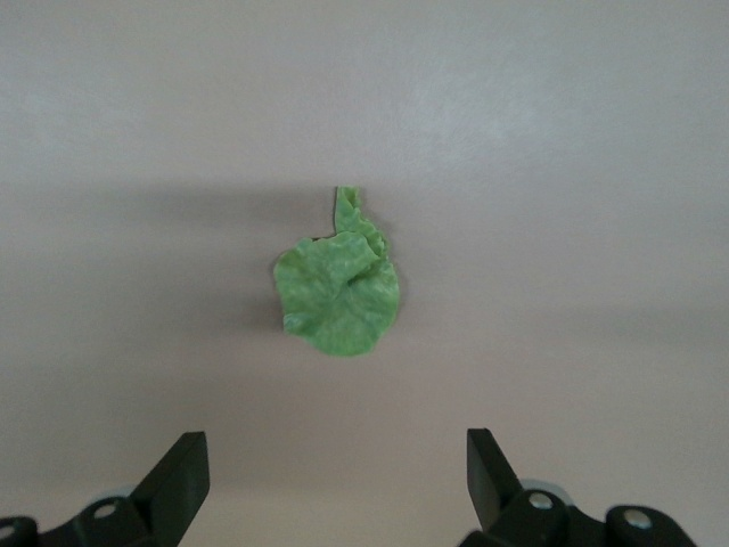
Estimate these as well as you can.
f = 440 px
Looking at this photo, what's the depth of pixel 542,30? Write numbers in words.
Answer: three hundred thirty millimetres
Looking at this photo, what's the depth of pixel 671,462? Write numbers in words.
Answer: four hundred twenty-four millimetres
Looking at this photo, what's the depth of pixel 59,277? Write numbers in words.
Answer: three hundred ninety millimetres
